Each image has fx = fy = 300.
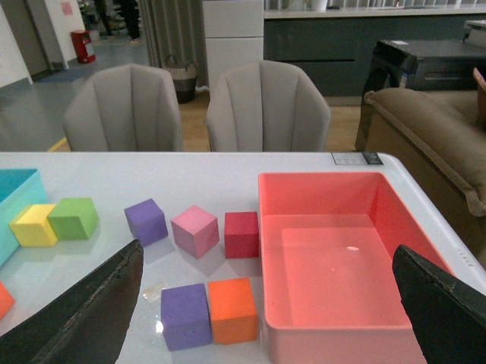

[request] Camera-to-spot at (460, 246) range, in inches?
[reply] 22.6
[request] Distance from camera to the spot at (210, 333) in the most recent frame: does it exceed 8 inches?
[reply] yes
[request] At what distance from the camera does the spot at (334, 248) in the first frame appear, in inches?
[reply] 22.4
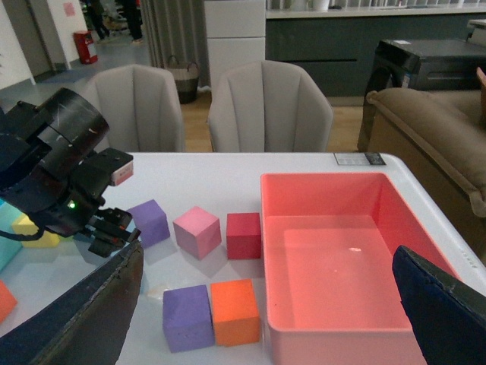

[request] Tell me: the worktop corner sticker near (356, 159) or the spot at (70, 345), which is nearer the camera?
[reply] spot at (70, 345)
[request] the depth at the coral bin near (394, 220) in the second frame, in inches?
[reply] 21.3
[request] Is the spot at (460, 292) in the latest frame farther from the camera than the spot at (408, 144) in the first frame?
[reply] no
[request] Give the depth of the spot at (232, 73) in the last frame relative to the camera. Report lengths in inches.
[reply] 41.9
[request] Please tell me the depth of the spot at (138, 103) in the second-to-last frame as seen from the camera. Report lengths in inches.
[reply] 44.7
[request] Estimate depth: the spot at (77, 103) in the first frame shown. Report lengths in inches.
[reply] 43.5
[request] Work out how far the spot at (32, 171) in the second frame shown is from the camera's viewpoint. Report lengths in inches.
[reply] 10.8
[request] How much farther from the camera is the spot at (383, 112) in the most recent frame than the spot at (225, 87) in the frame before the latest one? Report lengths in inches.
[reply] 18.7
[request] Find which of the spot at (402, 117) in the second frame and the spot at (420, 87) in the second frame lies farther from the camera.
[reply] spot at (420, 87) in the second frame
